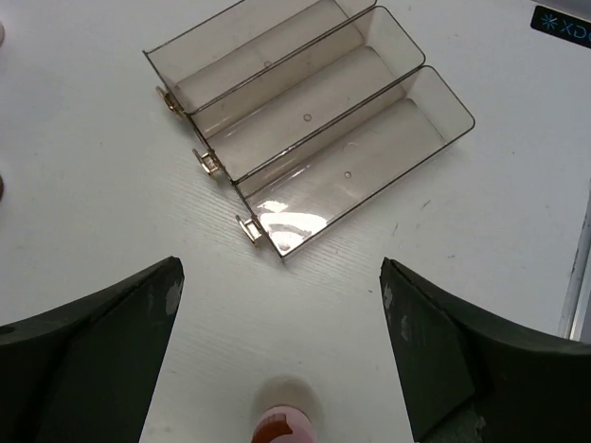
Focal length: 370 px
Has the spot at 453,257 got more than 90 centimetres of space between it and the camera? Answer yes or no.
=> no
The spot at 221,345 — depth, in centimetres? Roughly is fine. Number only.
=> 36
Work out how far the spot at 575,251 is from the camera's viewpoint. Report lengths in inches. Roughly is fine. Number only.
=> 15
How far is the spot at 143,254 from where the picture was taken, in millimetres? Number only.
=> 381
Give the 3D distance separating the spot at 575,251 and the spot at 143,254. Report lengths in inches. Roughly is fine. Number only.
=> 18
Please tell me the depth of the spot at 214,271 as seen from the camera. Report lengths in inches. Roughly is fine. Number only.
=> 15
